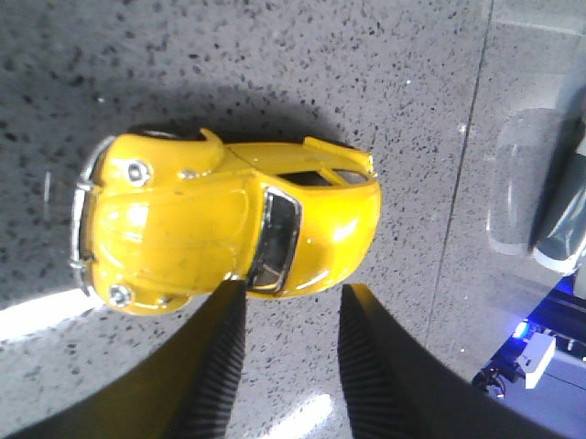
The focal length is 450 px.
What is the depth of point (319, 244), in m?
0.122
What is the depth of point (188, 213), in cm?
10.4
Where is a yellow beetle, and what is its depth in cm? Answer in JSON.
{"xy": [178, 215], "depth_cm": 10.3}
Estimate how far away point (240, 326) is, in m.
0.111
